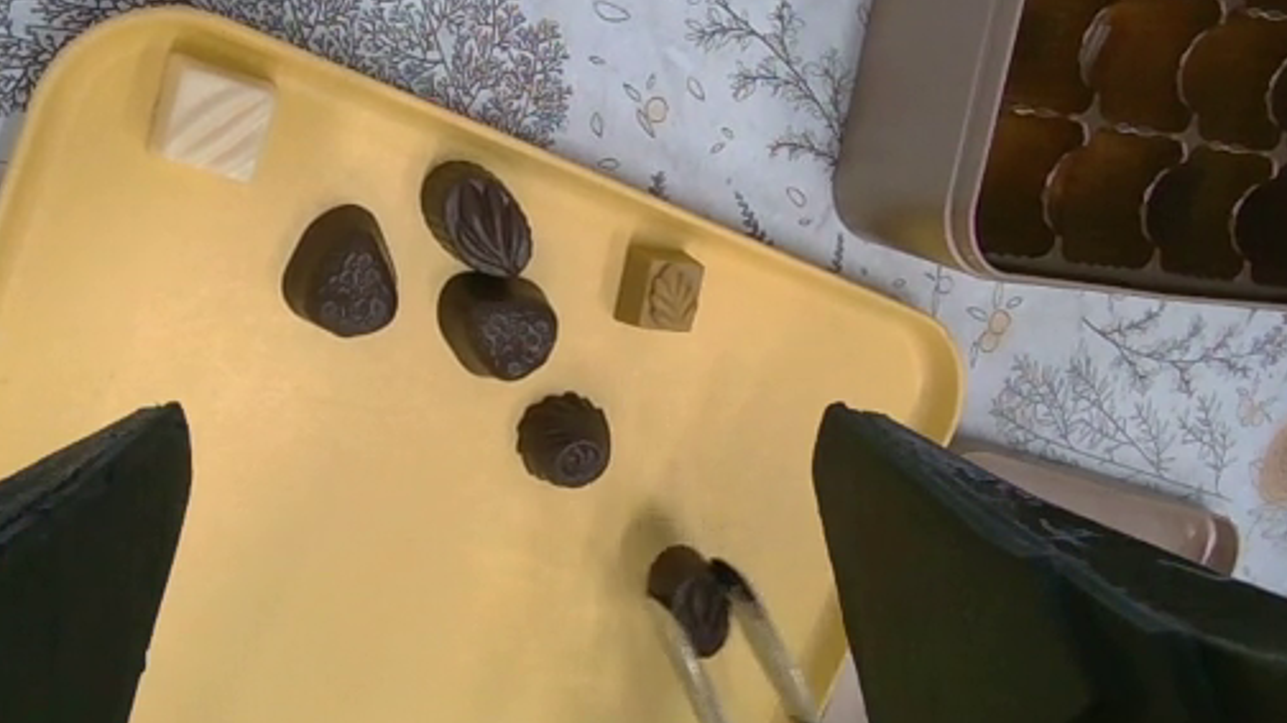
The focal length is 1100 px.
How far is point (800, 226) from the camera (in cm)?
35.3
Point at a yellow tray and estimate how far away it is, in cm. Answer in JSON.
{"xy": [409, 706], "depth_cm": 34.3}
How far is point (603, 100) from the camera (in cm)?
31.8
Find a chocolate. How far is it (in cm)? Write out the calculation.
Position in the image: (340, 284)
Opposite edges: (322, 216), (351, 335)
Size in the image = sqrt((351 - 322)^2 + (335 - 216)^2) = 122 px
Real size: about 3.2 cm
Distance = focal length * real size / size in the image = 1100 * 3.2 / 122 = 28.9 cm
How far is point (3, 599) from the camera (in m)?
0.094
